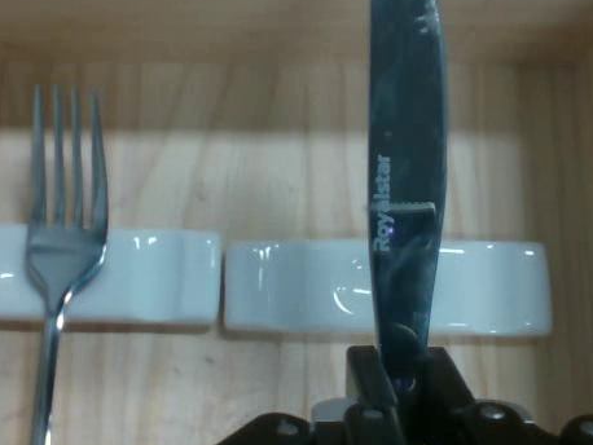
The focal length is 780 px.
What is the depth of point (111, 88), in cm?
29.1
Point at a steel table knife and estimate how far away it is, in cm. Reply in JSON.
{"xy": [403, 159], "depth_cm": 17.1}
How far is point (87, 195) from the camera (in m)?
0.278
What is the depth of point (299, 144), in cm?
28.8
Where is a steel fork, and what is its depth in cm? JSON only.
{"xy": [61, 263], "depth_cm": 26.7}
